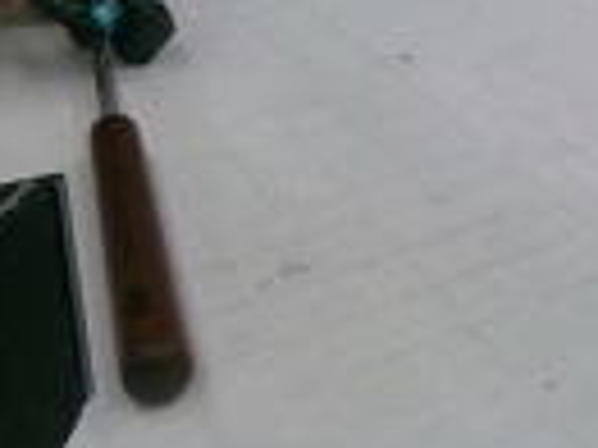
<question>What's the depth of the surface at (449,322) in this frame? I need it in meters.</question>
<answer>0.260 m</answer>
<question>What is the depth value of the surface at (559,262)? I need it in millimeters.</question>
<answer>277 mm</answer>
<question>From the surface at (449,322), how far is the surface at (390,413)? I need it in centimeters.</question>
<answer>3.6 cm</answer>
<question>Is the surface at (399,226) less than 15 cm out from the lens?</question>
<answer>No</answer>
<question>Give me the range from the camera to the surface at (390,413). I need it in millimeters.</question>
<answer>235 mm</answer>
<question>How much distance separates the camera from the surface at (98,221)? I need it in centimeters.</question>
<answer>31.5 cm</answer>
